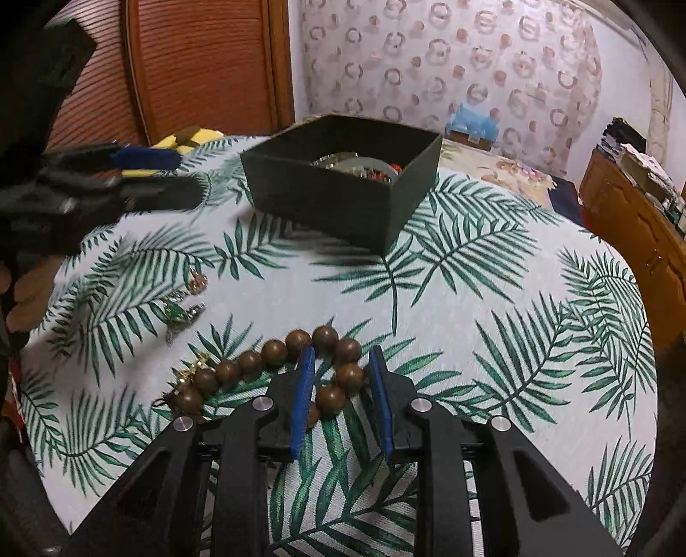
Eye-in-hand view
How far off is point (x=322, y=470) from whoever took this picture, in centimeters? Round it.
10
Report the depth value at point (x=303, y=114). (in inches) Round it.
78
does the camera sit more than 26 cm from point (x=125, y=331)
no
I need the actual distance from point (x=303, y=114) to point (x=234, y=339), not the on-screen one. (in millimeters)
2461
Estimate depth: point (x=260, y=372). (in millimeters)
126
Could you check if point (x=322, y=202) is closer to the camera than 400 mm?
yes
